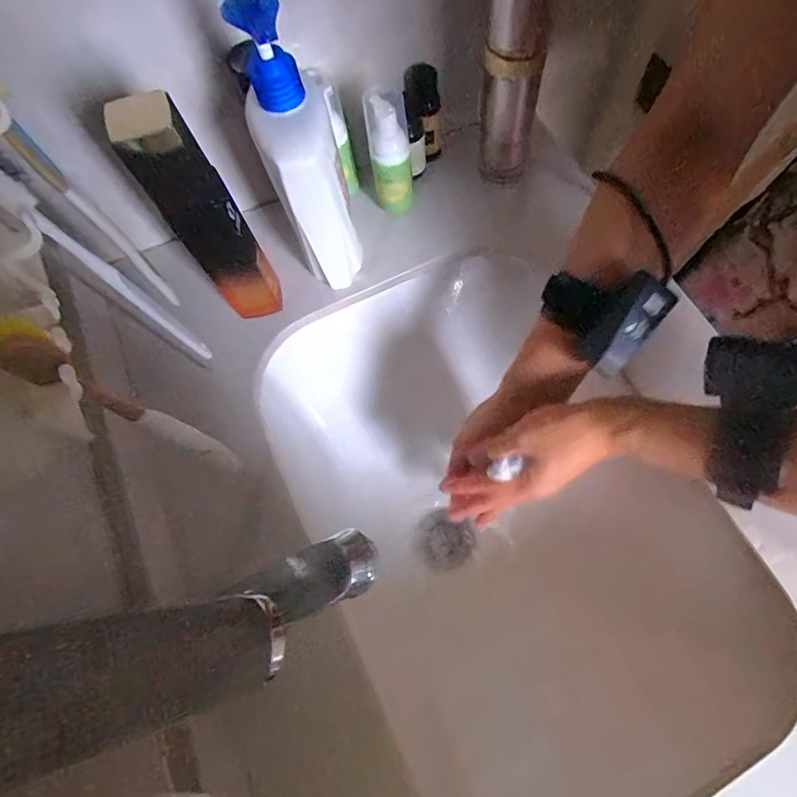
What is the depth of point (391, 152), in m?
0.387
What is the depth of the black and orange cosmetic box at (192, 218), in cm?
32.4
